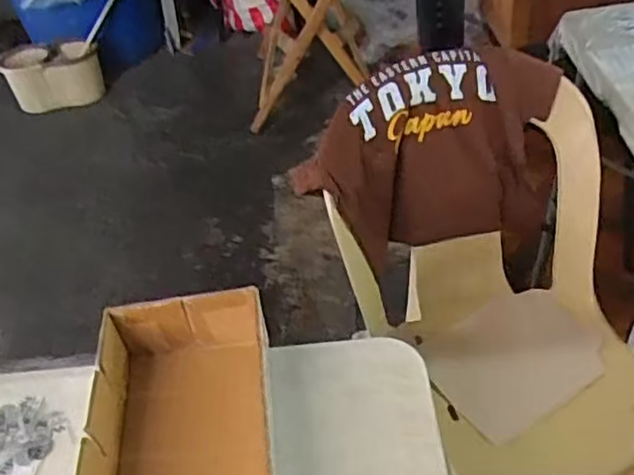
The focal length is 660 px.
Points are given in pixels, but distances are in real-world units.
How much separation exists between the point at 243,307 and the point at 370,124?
44.6cm

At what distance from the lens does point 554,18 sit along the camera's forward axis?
2.516 metres

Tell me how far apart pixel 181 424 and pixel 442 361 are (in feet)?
1.780

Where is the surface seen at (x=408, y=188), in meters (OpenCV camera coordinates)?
(0.153, -0.082, 1.109)

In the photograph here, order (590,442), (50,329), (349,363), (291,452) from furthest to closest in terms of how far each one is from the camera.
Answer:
1. (50,329)
2. (590,442)
3. (349,363)
4. (291,452)

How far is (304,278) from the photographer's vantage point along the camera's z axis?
6.283 feet

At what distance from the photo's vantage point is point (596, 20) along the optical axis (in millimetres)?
1202

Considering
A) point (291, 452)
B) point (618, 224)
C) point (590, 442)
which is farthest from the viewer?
point (618, 224)

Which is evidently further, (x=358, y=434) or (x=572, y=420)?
(x=572, y=420)

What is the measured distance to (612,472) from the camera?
919mm

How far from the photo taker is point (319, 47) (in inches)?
104.22

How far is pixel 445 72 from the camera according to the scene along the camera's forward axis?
3.337 ft

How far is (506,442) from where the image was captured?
966 millimetres

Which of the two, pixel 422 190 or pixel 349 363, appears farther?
pixel 422 190

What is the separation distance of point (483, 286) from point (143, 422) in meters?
0.700

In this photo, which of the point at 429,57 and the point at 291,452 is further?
the point at 429,57

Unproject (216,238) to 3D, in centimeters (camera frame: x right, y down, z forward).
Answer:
(-31.5, 0.4, 206.1)

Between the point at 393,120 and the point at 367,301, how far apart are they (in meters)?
0.302

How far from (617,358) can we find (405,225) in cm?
40.2

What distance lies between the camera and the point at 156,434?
0.636 m

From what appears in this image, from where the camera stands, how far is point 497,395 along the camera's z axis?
1.025m

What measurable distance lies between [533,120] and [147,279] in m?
1.295

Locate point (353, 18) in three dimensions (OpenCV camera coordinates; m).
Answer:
(0.153, -0.918, 2.754)
